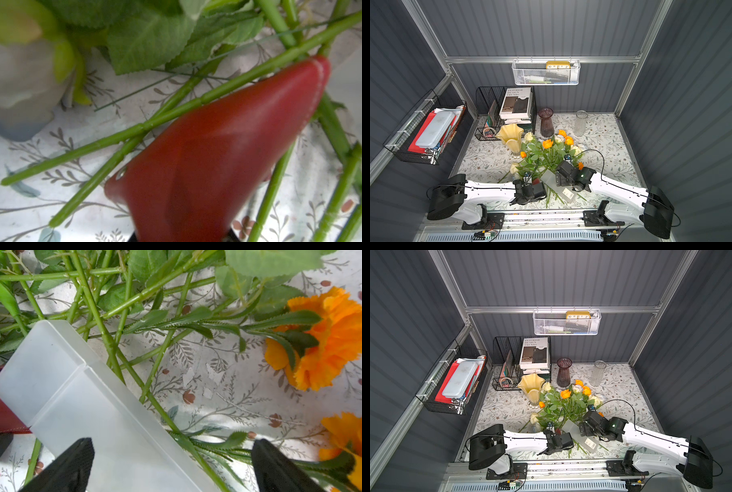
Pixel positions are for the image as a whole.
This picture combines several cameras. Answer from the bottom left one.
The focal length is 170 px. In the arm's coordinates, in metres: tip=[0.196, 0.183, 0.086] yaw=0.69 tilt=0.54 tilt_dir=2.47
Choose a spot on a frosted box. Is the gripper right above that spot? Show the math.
Frosted box: at (105, 411)
Going straight down, the gripper lands at: (185, 408)
Offset right in the picture ≈ -0.052 m
Offset up in the picture ≈ 0.011 m
Picture right, in the arm's axes = (cos(yaw), sin(yaw)) = (cos(0.69), sin(0.69)) = (0.771, 0.637)
Picture up, in the arm's axes = (-sin(yaw), cos(yaw)) = (-0.637, 0.771)
Move = offset right × picture right + offset up × picture up = -0.052 × (0.771, 0.637) + 0.011 × (-0.637, 0.771) = (-0.047, -0.025) m
New position = tip + move = (0.196, 0.183) + (-0.047, -0.025) = (0.149, 0.158) m
Distance to move = √((-0.047)² + (-0.025)²) = 0.053 m
Lined up (within 0.02 m)? 0.053 ≥ 0.02, so no
